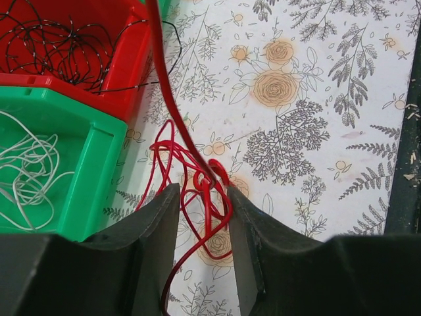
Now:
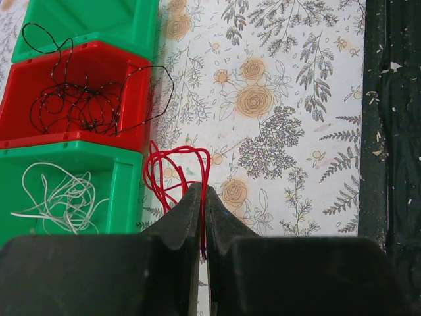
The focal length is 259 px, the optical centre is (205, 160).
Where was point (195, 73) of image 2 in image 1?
[208, 43]
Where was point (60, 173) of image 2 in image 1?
[20, 130]
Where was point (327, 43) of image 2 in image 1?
[371, 38]
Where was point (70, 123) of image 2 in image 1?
[45, 71]
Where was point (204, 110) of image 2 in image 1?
[213, 89]
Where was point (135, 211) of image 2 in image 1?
[105, 194]
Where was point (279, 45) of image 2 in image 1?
[315, 31]
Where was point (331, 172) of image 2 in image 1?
[355, 189]
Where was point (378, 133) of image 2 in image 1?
[413, 154]
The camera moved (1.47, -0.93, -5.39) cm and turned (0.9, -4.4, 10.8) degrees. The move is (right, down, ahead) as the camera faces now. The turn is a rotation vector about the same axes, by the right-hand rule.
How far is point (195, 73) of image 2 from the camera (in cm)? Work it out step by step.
In image 1: (208, 43)
Lens distortion: small
Corrected for the turn = (208, 43) rotated by (-0.9, 4.4, -10.8) degrees = (206, 47)
Parallax in y = 47 - 73 = -26 px
Pixels from centre = 47 - 160 = -113 px
Depth = (focal length * move down - pixels from centre * move ahead) / parallax = (259 * (-0.93) - (-113) * (-5.39)) / (-26) = (-240.87 - 609.07) / (-26) = -849.94 / (-26) = 32.7 cm
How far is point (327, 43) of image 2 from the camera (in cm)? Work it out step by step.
In image 1: (371, 38)
Lens distortion: small
Corrected for the turn = (371, 38) rotated by (-0.9, 4.4, -10.8) degrees = (372, 5)
Parallax in x = 372 - 327 = 45 px
Pixels from centre = 372 - 205 = 167 px
Depth = (focal length * move right - pixels from centre * move ahead) / parallax = (259 * 1.47 - 167 * (-5.39)) / 45 = (380.73 - (-900.13)) / 45 = 1280.86 / 45 = 28.5 cm
